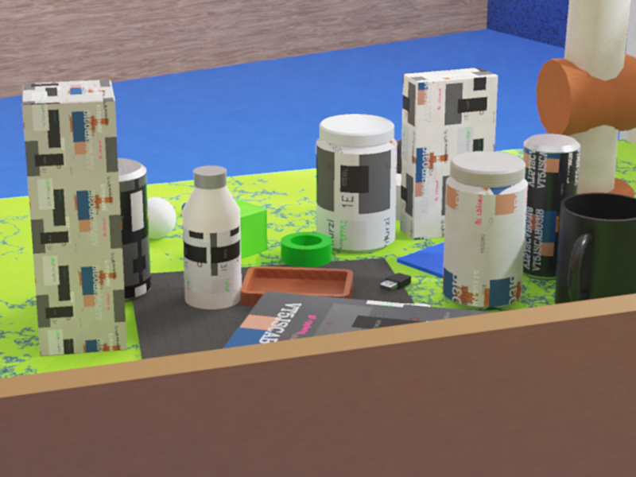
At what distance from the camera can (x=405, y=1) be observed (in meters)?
5.42

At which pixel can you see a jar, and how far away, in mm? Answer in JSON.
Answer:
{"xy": [356, 183], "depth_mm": 1387}

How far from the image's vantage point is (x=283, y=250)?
1382mm

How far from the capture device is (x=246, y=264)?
4.559 feet

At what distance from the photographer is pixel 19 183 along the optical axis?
3.72m

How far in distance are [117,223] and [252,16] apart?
3968 millimetres

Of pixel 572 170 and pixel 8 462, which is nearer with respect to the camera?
pixel 8 462

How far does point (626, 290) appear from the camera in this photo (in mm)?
1251

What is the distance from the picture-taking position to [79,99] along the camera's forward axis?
112.2cm

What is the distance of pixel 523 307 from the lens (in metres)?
1.29

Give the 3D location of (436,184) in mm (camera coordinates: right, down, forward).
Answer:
(123, -55, 1442)

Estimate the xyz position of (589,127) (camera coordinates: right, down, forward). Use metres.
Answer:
(0.284, -0.116, 1.462)

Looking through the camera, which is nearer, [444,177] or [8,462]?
[8,462]

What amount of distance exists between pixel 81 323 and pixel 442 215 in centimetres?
44.1

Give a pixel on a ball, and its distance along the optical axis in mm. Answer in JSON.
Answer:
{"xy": [160, 218], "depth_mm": 1436}

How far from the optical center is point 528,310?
711 mm

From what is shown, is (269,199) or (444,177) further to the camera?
(269,199)

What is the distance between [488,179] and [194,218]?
0.864ft

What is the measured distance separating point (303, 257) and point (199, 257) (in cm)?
14.5
